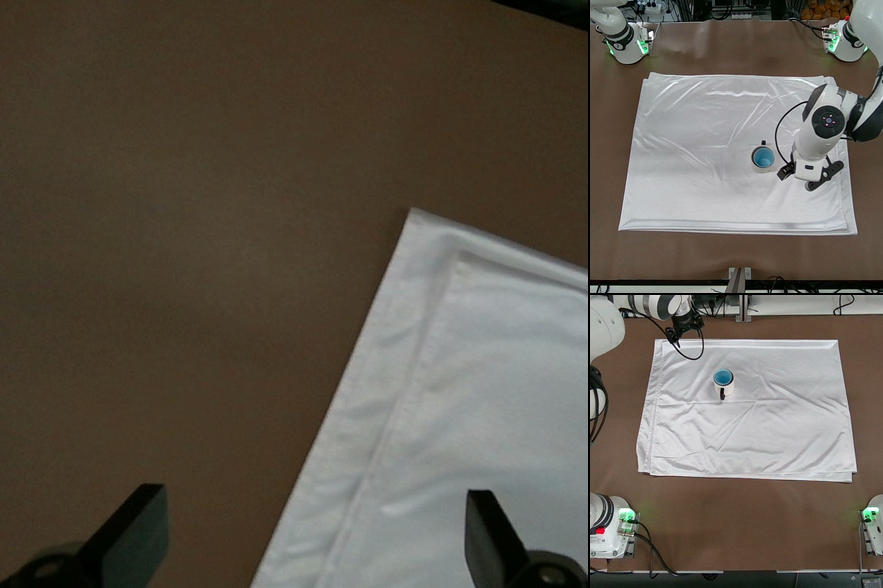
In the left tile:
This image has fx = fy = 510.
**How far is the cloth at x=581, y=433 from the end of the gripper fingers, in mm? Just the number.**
244

